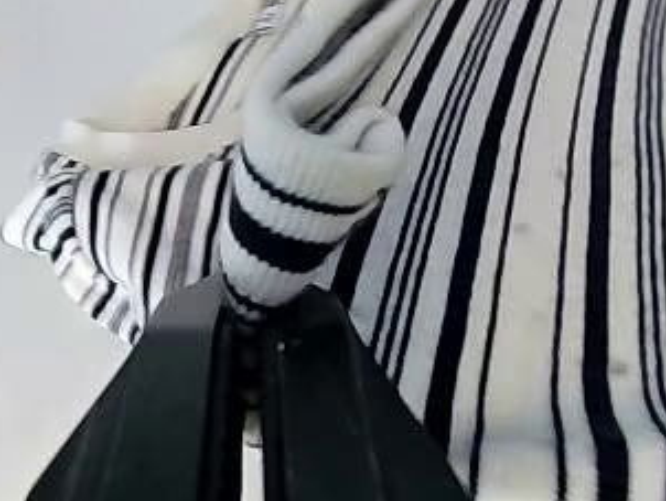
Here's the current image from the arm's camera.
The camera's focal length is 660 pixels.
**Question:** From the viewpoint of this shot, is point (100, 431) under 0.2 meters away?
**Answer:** Yes

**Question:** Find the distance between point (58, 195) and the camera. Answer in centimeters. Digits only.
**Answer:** 23.3

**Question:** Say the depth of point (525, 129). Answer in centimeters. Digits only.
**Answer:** 19.1

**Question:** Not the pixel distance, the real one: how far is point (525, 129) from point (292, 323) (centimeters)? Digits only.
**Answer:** 13.4

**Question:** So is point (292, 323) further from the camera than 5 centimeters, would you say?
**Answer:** Yes

